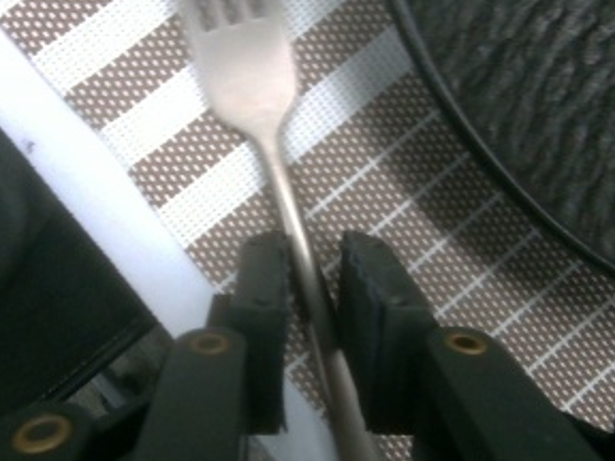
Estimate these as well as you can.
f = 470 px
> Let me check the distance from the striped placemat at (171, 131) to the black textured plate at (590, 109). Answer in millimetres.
Roughly 93 millimetres in a straight line.
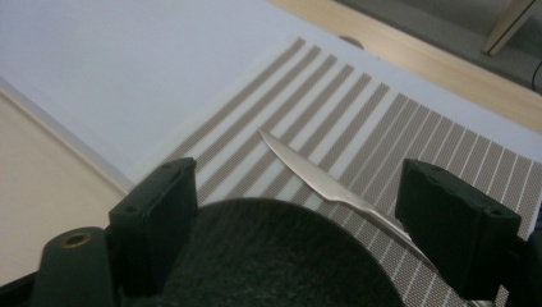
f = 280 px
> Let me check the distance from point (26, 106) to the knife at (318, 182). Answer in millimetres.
Roughly 299 millimetres in a straight line.
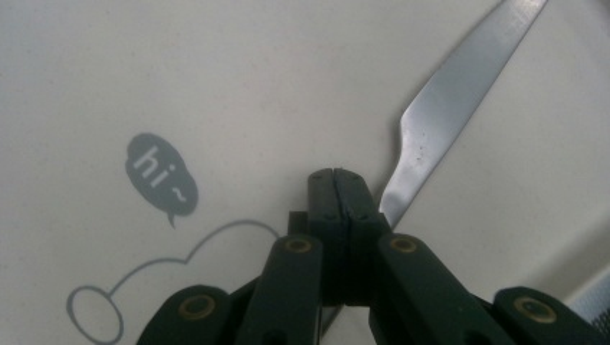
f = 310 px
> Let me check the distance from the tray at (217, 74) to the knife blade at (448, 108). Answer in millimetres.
Roughly 85 millimetres in a straight line.
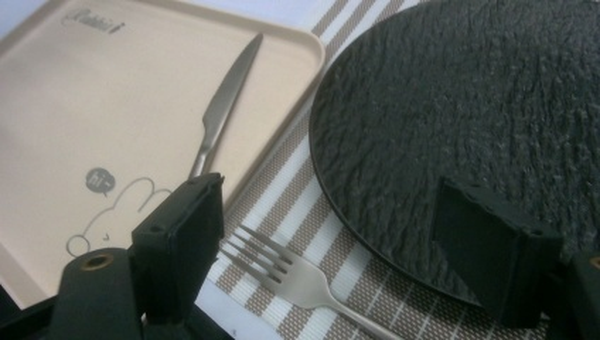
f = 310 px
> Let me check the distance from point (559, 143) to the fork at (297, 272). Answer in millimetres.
Roughly 159 millimetres in a straight line.
